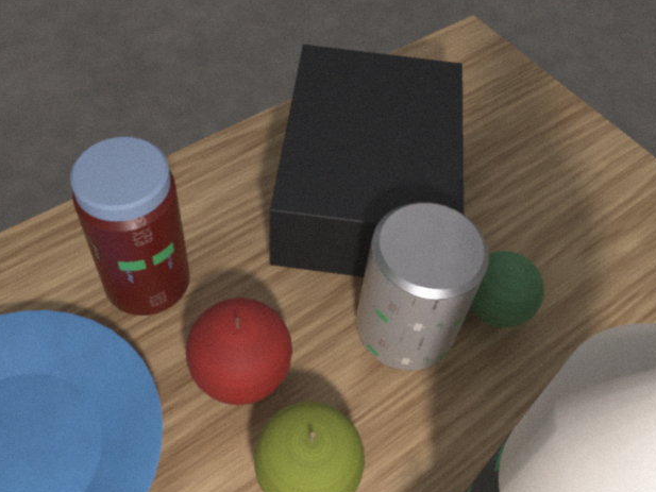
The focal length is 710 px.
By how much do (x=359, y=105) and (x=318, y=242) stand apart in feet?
0.398

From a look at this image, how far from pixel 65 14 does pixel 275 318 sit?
6.227ft

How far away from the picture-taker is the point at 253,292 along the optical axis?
1.792ft

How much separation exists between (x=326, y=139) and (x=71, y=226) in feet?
0.716

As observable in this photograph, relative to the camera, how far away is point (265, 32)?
207.1 cm

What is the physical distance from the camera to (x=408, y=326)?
46.3 centimetres

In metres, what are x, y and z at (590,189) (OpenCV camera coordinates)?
(0.231, -0.050, 0.629)

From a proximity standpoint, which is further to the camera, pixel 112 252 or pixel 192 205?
pixel 192 205

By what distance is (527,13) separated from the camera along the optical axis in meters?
2.204

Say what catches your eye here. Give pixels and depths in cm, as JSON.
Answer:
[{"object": "plate", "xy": [21, 431], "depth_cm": 47.0}, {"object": "box", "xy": [363, 153], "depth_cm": 53.8}, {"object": "ball", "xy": [508, 290], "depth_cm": 50.2}, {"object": "jar", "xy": [132, 223], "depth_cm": 43.5}]

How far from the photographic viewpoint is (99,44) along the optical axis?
1994mm

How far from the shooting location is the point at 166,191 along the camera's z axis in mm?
441

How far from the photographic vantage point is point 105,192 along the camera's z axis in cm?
42.5

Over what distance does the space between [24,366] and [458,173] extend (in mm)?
341

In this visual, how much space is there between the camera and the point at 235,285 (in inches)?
21.61

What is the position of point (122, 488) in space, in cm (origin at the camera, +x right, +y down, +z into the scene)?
(-12.8, 15.1, 44.5)
